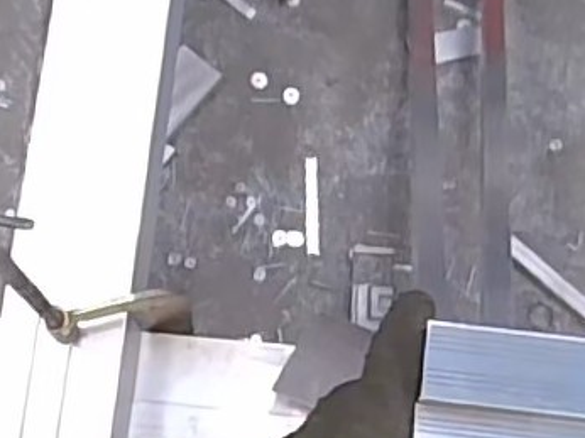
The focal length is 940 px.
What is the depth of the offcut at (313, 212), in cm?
144.6
